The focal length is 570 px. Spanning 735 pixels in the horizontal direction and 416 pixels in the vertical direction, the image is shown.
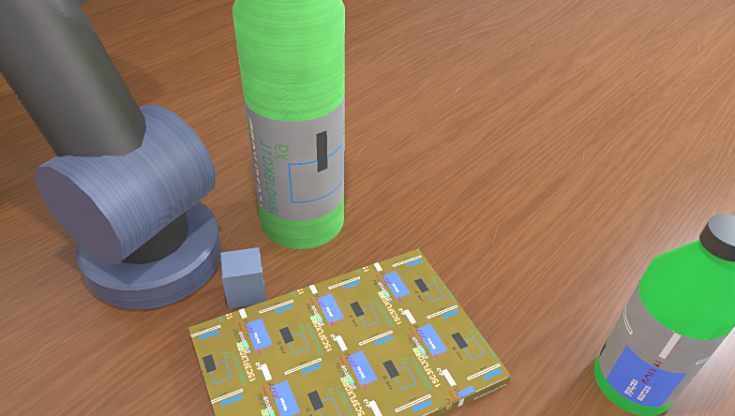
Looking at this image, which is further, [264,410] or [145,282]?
[145,282]

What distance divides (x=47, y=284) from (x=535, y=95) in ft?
2.115

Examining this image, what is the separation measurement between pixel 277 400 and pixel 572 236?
0.349 metres

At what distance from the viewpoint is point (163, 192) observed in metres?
0.470

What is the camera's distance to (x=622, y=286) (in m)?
0.559

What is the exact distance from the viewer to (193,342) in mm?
483

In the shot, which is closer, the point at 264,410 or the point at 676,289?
the point at 676,289

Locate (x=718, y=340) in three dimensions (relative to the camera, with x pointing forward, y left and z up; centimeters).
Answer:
(39.1, -24.0, -9.1)

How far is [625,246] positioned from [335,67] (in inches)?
14.14

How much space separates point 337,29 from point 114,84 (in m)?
0.180

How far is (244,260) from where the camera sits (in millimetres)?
509

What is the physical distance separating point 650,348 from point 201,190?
383mm

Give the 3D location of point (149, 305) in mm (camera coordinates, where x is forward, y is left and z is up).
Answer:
(515, 195, -88)

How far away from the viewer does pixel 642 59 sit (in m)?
0.897

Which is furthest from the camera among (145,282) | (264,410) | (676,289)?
(145,282)

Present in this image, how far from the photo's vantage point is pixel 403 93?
31.60 inches

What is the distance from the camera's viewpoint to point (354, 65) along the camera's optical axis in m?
0.855

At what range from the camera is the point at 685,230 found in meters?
0.619

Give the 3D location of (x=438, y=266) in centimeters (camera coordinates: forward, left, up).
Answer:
(57.0, -7.0, -5.8)

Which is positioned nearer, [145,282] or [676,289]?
[676,289]

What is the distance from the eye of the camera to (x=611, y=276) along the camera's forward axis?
22.34 inches

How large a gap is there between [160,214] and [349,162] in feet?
0.871

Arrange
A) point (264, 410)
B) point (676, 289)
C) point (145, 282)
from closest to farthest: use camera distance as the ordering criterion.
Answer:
point (676, 289) < point (264, 410) < point (145, 282)
